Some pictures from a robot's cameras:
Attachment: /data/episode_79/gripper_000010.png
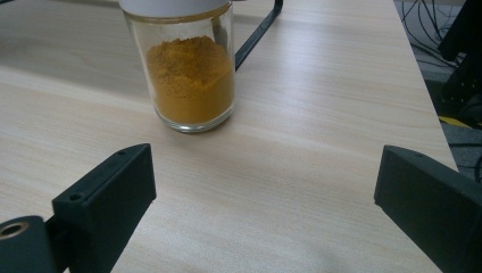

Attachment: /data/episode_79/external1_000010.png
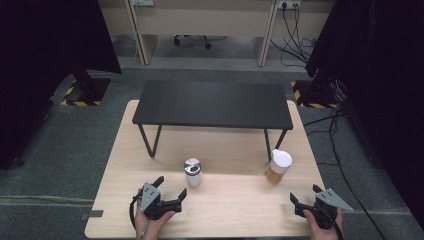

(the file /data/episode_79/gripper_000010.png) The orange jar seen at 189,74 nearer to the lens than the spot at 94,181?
nope

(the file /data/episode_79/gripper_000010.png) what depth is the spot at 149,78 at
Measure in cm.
20.5 centimeters

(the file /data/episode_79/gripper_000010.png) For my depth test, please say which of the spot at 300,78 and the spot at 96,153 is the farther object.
the spot at 300,78

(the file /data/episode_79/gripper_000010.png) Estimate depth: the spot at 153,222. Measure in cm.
17.1 centimeters

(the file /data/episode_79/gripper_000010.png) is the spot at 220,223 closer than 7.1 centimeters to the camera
nope

